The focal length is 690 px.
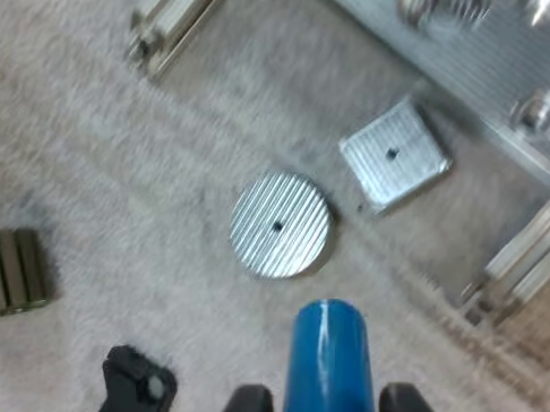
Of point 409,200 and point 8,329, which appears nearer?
point 409,200

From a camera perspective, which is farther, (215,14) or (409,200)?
(215,14)

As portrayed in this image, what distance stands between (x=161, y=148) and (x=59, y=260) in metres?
0.085

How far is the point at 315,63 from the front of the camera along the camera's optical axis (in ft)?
1.203

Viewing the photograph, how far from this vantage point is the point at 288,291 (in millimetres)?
355

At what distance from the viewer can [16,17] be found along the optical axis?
415mm

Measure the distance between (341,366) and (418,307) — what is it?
0.738ft

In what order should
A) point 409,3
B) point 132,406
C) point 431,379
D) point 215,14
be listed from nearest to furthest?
point 409,3, point 431,379, point 132,406, point 215,14

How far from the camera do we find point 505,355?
1.067 feet

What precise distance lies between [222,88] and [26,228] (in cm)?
13.7

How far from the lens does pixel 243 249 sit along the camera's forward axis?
0.335 metres

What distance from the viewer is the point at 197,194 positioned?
0.374m

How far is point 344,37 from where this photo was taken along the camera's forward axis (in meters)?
0.364

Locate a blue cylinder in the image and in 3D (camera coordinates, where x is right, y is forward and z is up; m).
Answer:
(326,363), at (0.009, 0.123, -0.028)

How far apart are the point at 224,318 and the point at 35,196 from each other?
0.132 m

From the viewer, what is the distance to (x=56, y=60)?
0.405m

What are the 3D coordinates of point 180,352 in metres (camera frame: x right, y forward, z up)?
(-0.050, 0.365, -0.078)

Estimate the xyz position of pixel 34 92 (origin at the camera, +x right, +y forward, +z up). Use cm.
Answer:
(-13.8, 40.6, 6.5)
